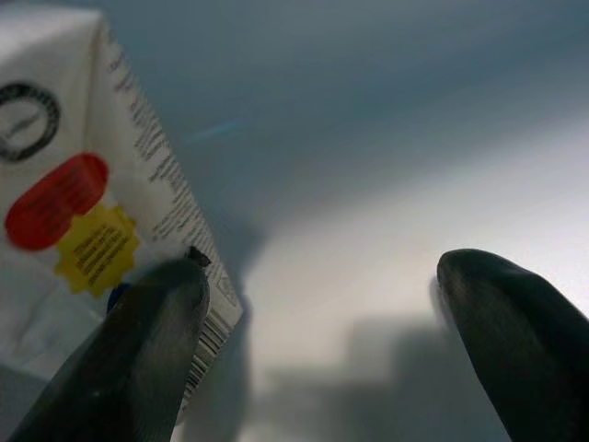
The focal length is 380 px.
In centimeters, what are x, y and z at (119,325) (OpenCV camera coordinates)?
(-3.3, 1.9, 6.8)

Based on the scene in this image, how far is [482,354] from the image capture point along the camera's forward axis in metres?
0.082

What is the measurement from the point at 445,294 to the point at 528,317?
1.24 inches

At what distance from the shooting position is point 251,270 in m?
0.135

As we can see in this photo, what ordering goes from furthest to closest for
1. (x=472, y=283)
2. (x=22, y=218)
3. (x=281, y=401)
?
(x=281, y=401)
(x=472, y=283)
(x=22, y=218)

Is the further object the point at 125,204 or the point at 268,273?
the point at 268,273

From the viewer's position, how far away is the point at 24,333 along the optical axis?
67 millimetres

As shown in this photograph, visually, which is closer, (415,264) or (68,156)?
(68,156)

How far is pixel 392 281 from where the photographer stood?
0.125 meters

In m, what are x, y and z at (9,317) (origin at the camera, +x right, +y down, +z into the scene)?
(-0.051, 0.017, 0.065)

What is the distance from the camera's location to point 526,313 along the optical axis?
67 mm

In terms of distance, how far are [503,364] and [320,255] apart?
7.1cm

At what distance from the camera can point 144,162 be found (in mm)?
79

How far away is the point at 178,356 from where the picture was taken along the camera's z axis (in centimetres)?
7.9

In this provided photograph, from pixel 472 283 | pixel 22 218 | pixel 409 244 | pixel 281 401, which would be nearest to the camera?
pixel 22 218

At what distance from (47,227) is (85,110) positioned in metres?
0.022

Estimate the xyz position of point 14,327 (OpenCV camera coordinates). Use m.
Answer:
(-0.051, 0.019, 0.066)

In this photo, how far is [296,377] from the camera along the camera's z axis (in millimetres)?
110

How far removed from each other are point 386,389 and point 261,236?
70mm

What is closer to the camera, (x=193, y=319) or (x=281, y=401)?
(x=193, y=319)

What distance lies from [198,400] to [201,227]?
0.053 m

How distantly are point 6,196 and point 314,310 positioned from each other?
0.089 metres

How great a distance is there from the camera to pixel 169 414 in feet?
0.250
